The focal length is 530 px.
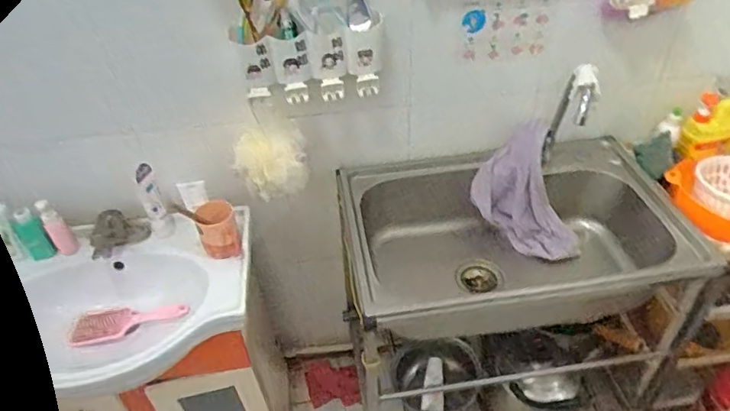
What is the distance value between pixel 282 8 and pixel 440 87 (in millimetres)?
402

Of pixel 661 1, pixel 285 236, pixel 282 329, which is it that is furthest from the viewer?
pixel 282 329

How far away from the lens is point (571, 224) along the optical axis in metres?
1.287

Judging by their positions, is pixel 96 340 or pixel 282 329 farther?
pixel 282 329

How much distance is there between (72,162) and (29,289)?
28.7cm

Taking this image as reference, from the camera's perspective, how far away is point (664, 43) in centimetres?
123.7

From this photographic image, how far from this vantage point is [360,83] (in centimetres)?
103.6

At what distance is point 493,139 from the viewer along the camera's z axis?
123.7cm

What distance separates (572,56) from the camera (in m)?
1.149

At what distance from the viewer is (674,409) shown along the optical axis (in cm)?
140.4

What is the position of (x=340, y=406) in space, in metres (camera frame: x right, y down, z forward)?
(-0.073, 0.591, 1.546)

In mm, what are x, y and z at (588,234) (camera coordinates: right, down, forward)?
(547, 72, 1287)

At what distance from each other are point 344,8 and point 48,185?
73.6 cm

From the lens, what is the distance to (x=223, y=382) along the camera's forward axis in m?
1.182

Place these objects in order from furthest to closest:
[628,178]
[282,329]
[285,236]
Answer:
1. [282,329]
2. [285,236]
3. [628,178]

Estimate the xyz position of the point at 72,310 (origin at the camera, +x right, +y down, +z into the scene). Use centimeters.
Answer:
(-63.1, 22.6, 113.4)

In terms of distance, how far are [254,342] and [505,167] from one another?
0.817 meters

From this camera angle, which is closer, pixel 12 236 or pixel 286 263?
pixel 12 236

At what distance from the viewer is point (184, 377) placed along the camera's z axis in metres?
1.160

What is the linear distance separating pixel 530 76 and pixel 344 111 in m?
0.423

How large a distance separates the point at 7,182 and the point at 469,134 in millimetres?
1023

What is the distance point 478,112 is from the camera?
1220mm

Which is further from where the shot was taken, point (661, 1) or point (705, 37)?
point (705, 37)
